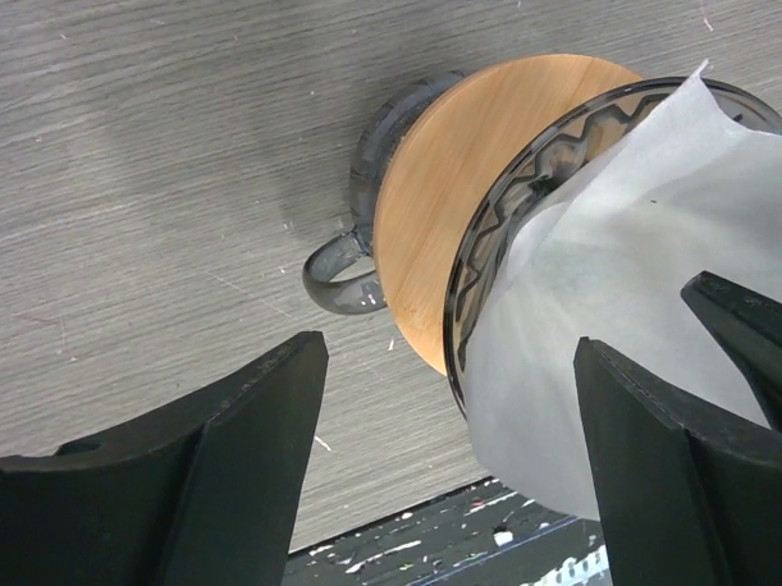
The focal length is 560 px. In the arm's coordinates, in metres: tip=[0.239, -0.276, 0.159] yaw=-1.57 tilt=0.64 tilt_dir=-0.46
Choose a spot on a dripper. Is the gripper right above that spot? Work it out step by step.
Dripper: pixel (463, 190)
Where the gripper would land: (446, 348)
Gap right in the image ≈ 0.016 m
Gap up in the image ≈ 0.038 m
Image right, in the arm's axes = (cos(yaw), sin(yaw)) = (cos(-1.57), sin(-1.57)) = (0.001, -1.000)
Image up, in the arm's axes = (-sin(yaw), cos(yaw)) = (1.000, 0.001)
Move = gap right × image right + gap up × image up = 0.016 × (0.001, -1.000) + 0.038 × (1.000, 0.001) = (0.038, -0.016) m
Goal = tip + move = (0.239, -0.276) + (0.038, -0.016) = (0.277, -0.292) m
Length of the move = √(0.038² + (-0.016)²) = 0.041 m
Lined up (within 0.02 m)? 0.041 ≥ 0.02, so no
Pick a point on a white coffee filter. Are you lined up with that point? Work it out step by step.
White coffee filter: pixel (681, 255)
Where the gripper would land: (446, 348)
Gap right in the image ≈ 0.063 m
Gap up in the image ≈ 0.024 m
Image right, in the arm's axes = (cos(yaw), sin(yaw)) = (cos(-1.57), sin(-1.57)) = (0.001, -1.000)
Image up, in the arm's axes = (-sin(yaw), cos(yaw)) = (1.000, 0.001)
Move = gap right × image right + gap up × image up = 0.063 × (0.001, -1.000) + 0.024 × (1.000, 0.001) = (0.024, -0.063) m
Goal = tip + move = (0.239, -0.276) + (0.024, -0.063) = (0.263, -0.339) m
Length of the move = √(0.024² + (-0.063)²) = 0.067 m
Lined up (within 0.02 m)? 0.067 ≥ 0.02, so no
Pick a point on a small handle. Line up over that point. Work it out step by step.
Small handle: pixel (339, 289)
Where the gripper would land: (446, 348)
Gap right in the image ≈ -0.020 m
Gap up in the image ≈ -0.003 m
Image right, in the arm's axes = (cos(yaw), sin(yaw)) = (cos(-1.57), sin(-1.57)) = (0.001, -1.000)
Image up, in the arm's axes = (-sin(yaw), cos(yaw)) = (1.000, 0.001)
Move = gap right × image right + gap up × image up = -0.020 × (0.001, -1.000) + (-0.003) × (1.000, 0.001) = (-0.003, 0.020) m
Goal = tip + move = (0.239, -0.276) + (-0.003, 0.020) = (0.236, -0.256) m
Length of the move = √((-0.003)² + 0.020²) = 0.02022 m
Lined up before moving (within 0.02 m)? 0.02022 ≥ 0.02, so no
